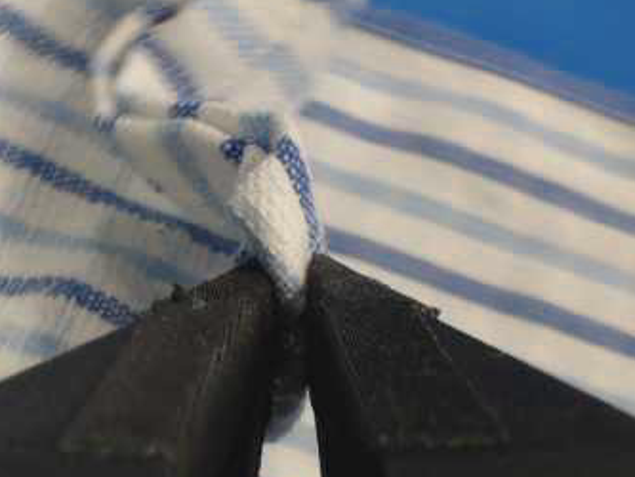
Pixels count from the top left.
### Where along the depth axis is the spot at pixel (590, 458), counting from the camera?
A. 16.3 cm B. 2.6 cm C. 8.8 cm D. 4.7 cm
C. 8.8 cm

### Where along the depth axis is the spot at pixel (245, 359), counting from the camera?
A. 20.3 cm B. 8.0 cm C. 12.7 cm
C. 12.7 cm

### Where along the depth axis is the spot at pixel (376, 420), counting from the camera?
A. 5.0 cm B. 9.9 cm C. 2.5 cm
B. 9.9 cm

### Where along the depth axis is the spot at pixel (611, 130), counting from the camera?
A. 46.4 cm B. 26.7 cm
B. 26.7 cm

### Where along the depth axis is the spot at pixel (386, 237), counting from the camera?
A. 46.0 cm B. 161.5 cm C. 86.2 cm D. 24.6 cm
D. 24.6 cm

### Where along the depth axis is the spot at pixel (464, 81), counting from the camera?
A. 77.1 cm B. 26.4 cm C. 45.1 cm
B. 26.4 cm

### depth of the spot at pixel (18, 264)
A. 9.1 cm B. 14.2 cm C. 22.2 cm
C. 22.2 cm

